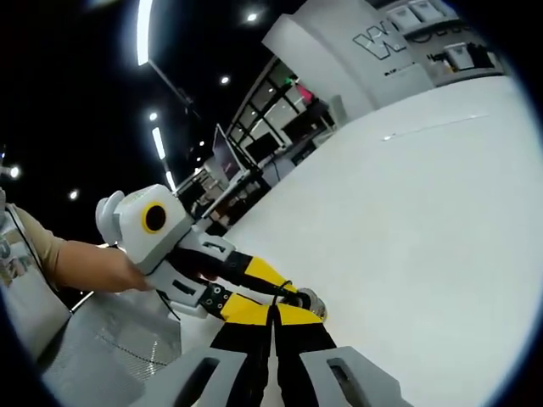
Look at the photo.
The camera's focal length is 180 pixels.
Guess how far the spot at pixel <412, 315> is from the lens. Give it in centimetres.
=> 7 centimetres
Order the spot at pixel <386, 87> and the spot at pixel <340, 84> by distance to the camera: which is closest?
=> The spot at pixel <386, 87>
distance camera the spot at pixel <203, 179>
Give it in centimetres.
=> 435 centimetres
At what distance from the camera does the spot at pixel <308, 348> appear? Give it in centimetres.
=> 6 centimetres
Depth of the spot at pixel <156, 187> from the viewer? Give it in centimetres.
=> 14 centimetres
